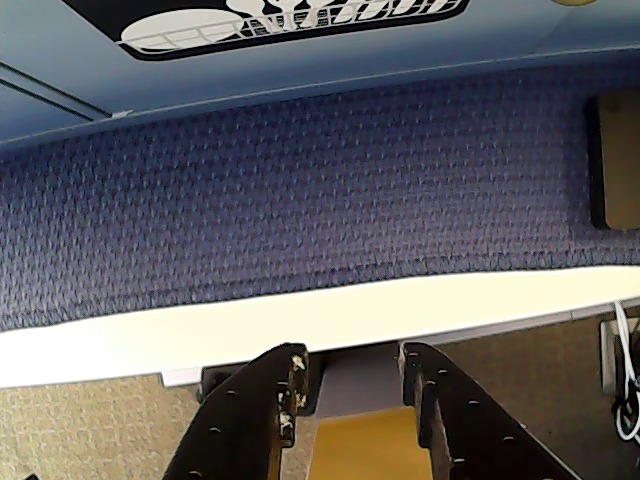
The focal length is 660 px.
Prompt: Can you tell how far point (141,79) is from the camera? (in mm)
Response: The camera is 249 mm from point (141,79).

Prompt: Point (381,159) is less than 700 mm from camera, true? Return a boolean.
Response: True

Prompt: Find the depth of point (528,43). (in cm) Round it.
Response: Approximately 27 cm.

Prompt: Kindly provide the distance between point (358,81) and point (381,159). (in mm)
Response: They're about 36 mm apart.

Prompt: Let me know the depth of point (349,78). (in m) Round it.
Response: Depth: 0.29 m.

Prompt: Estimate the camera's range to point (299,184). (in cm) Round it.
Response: Depth: 29 cm.

